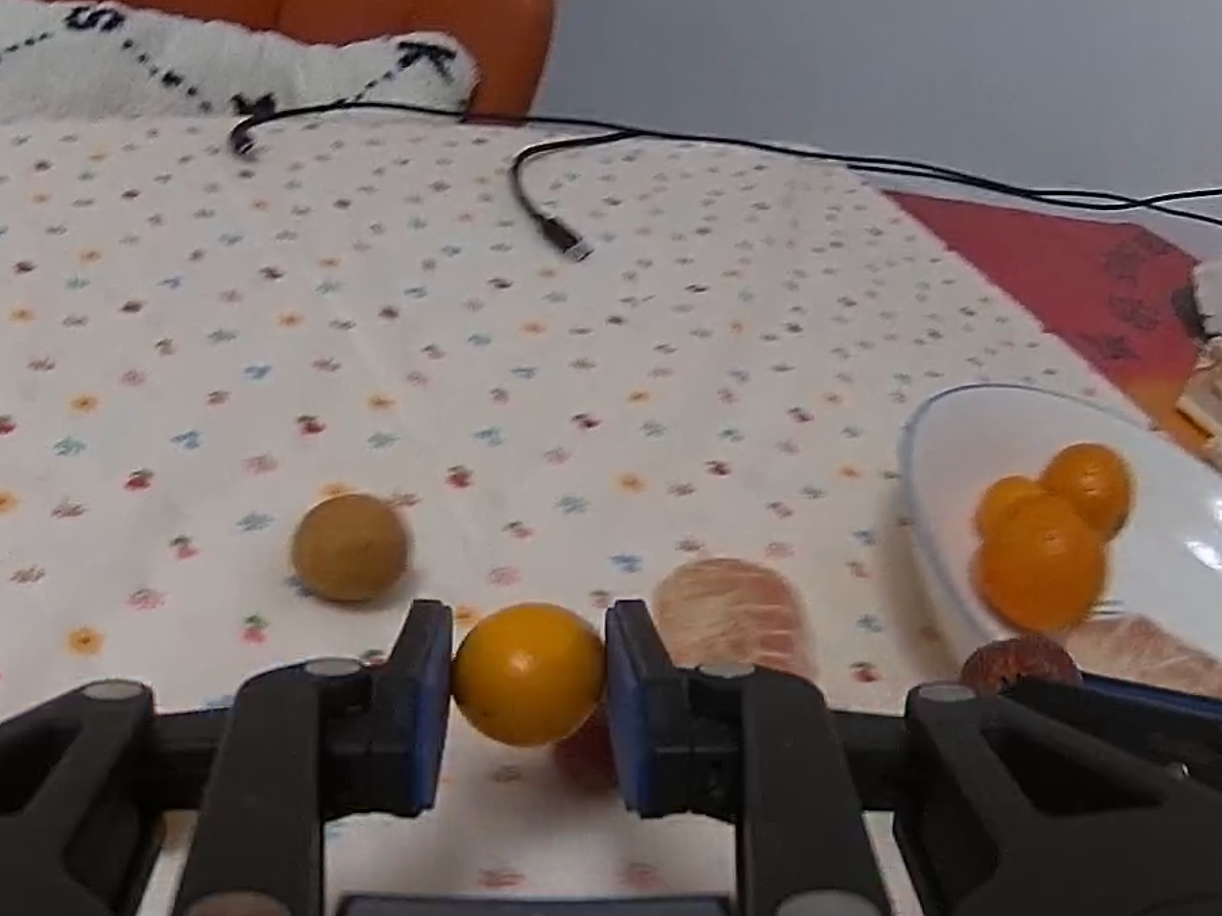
Which direction, as seen by the camera, would carry the small orange fruit located at (529,675) toward the peeled citrus segment rather than away from it: right or left? Format: JSON
Answer:
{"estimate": "right"}
Reading the objects left to right like words in a sentence, does the peeled citrus segment come before or after the small orange fruit located at (529,675)? Format: JSON
Answer:
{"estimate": "after"}
Which would a tape measure from the camera show a bigger reading for, the small orange fruit located at (529,675) or the peeled citrus segment? Format: JSON
Answer:
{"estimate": "the peeled citrus segment"}
